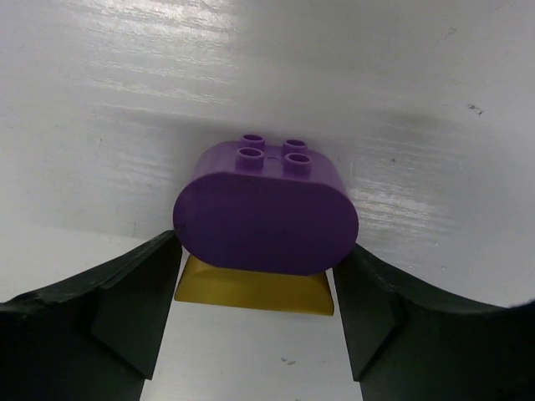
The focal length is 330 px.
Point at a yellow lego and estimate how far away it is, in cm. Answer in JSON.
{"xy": [255, 291], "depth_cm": 12.5}
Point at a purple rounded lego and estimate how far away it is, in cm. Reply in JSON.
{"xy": [267, 218], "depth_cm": 10.7}
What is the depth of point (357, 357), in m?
0.104
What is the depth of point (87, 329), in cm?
7.3
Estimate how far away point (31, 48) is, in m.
0.114
